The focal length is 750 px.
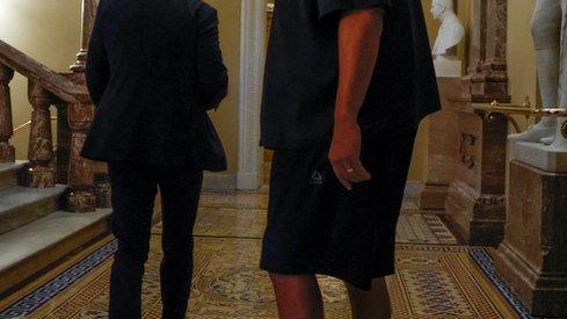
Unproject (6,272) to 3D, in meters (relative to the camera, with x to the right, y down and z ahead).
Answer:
(-1.35, 0.55, 3.75)

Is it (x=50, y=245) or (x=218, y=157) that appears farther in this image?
(x=50, y=245)

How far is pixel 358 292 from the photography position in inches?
74.4

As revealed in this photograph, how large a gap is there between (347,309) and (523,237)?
1004mm

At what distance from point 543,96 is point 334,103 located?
2.63 metres

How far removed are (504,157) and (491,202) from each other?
0.33 metres

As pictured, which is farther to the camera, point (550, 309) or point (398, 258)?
point (398, 258)

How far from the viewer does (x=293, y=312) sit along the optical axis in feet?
5.80

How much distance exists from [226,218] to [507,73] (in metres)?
2.50

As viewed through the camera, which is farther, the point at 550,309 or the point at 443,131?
the point at 443,131

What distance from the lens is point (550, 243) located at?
3520 millimetres

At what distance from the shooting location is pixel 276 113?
171 cm

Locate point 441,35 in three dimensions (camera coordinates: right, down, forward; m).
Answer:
(1.43, -1.13, 6.68)

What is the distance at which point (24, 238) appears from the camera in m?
4.38

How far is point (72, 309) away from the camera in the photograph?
352 centimetres

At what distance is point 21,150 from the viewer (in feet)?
27.6

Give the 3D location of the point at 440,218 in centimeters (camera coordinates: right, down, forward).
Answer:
(133, 50, 633)

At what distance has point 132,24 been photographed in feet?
8.02

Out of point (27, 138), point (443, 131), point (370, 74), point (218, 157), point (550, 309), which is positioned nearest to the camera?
point (370, 74)

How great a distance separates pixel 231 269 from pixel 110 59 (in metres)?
2.09

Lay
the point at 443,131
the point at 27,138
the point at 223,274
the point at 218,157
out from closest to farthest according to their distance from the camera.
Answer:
the point at 218,157 → the point at 223,274 → the point at 443,131 → the point at 27,138

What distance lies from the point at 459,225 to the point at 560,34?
219cm

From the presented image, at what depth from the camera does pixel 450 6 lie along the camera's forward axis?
21.9 ft
